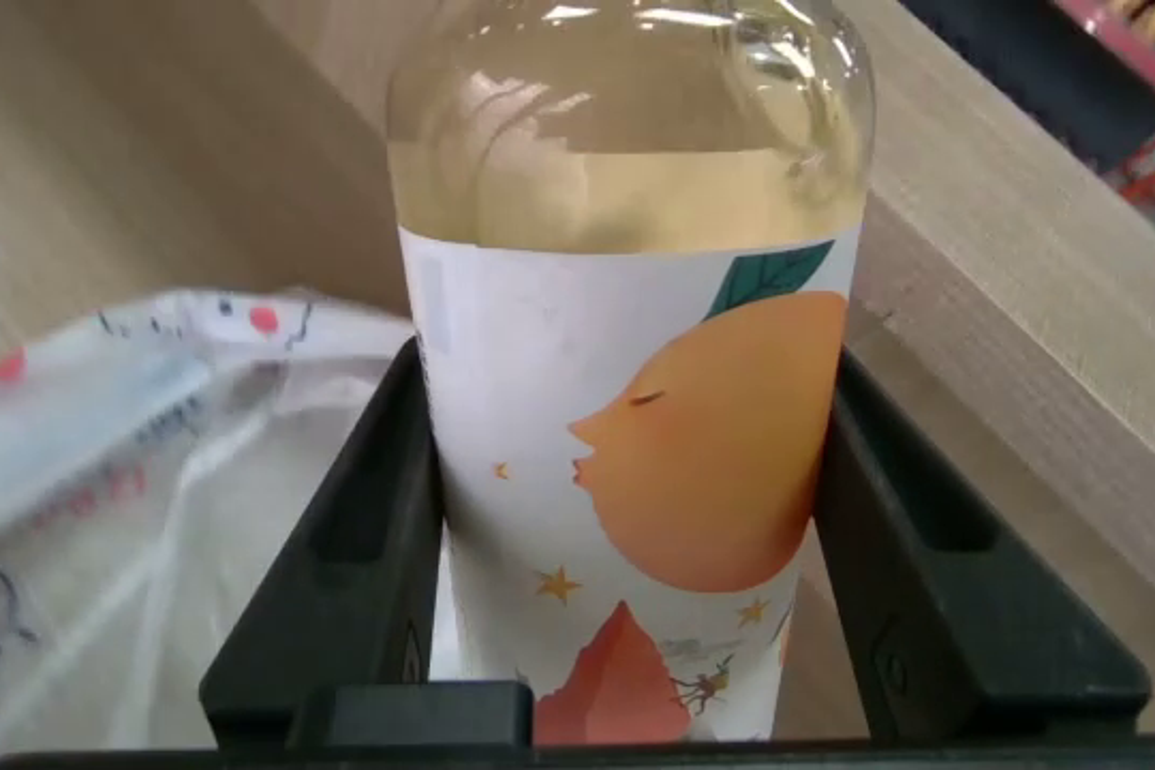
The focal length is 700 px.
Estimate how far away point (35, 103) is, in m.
0.381
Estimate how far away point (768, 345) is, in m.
0.081
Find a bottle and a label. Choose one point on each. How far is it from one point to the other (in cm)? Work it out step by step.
Bottle: pixel (632, 135), depth ≈ 7.2 cm
Label: pixel (632, 366), depth ≈ 7.9 cm
Gap across the image ≈ 2.4 cm
Depth gap = 7.9 − 7.2 = 0.7 cm
Distance = √(gap across the image² + depth gap²) = √(2.4² + 0.7²) = 2.5 cm
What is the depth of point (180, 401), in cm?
29.4
